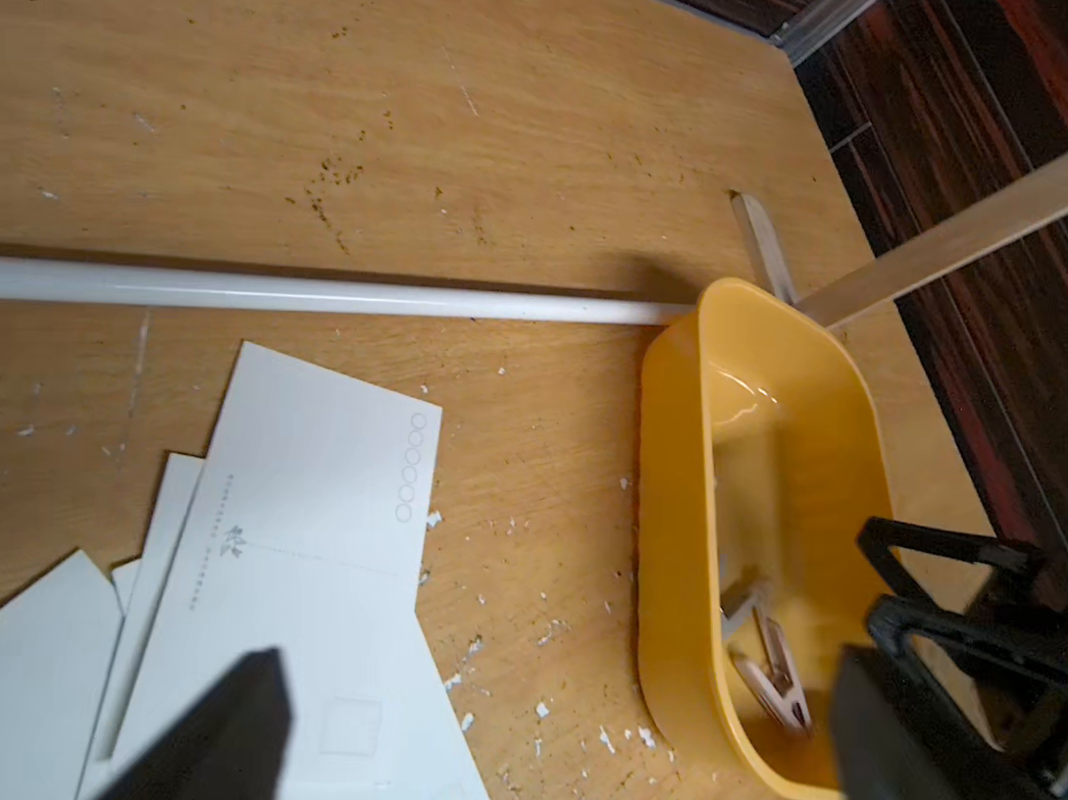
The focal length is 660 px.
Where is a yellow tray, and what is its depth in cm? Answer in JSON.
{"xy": [762, 447], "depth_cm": 44.4}
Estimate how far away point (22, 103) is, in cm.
25.9
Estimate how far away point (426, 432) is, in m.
0.307
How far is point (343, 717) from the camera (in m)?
0.242
